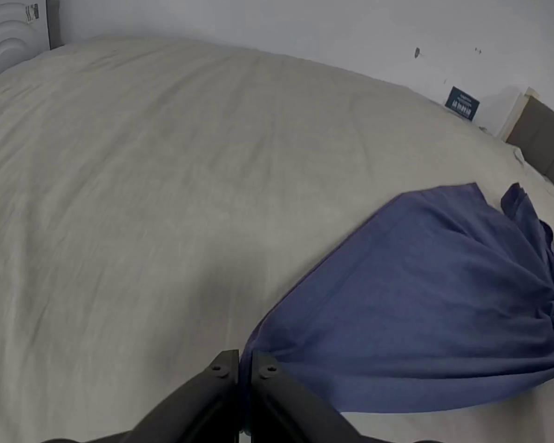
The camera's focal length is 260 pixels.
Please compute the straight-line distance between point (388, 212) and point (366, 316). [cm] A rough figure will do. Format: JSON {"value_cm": 12}
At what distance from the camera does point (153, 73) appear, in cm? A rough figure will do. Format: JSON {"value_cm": 43}
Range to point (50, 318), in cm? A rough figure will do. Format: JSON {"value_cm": 12}
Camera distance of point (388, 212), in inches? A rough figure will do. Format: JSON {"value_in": 10}
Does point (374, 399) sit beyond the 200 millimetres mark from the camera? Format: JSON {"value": false}
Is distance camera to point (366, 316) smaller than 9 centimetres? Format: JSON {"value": false}
